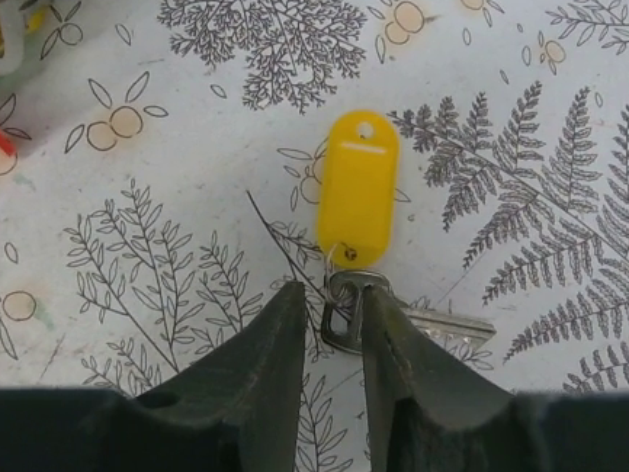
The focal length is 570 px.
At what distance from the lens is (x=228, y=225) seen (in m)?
0.165

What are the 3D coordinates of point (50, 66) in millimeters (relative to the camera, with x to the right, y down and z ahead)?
(-76, -49, 165)

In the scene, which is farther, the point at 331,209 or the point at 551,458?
the point at 331,209

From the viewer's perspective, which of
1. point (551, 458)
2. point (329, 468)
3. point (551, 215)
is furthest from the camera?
point (551, 215)

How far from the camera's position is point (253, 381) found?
0.085 m

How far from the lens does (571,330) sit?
0.174 m

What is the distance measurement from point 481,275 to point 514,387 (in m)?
0.035

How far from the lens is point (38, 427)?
34mm

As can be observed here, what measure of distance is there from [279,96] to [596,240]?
11.1cm

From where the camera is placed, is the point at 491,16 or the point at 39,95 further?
the point at 491,16

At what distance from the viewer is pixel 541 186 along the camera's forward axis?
7.09 inches

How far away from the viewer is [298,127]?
17.2 centimetres

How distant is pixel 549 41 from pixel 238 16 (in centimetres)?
10.4

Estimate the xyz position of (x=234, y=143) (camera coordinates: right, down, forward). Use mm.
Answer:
(-23, -28, 169)

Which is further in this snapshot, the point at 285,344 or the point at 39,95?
the point at 39,95

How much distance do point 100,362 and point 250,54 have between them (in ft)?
0.325

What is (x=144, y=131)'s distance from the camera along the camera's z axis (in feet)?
0.545

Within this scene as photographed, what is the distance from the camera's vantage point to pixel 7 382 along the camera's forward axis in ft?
0.495

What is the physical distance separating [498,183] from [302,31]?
78 millimetres

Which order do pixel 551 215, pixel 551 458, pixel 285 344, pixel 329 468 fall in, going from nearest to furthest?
pixel 551 458, pixel 285 344, pixel 329 468, pixel 551 215

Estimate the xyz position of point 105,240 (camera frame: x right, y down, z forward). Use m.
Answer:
(-0.058, 0.001, 0.160)

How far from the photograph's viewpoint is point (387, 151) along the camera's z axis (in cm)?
17.3

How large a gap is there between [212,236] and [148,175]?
25 millimetres
